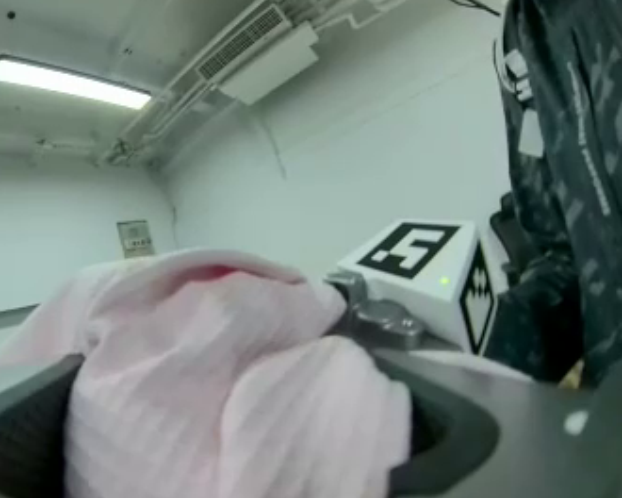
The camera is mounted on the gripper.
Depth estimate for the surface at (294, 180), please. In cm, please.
roughly 281.0cm
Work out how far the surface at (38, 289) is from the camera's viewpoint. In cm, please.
roughly 184.4cm
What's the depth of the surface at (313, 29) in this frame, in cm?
roughly 193.4cm
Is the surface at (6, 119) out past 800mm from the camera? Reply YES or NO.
YES
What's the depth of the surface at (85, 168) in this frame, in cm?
roughly 247.0cm
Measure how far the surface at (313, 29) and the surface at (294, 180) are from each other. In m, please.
roughly 1.385m
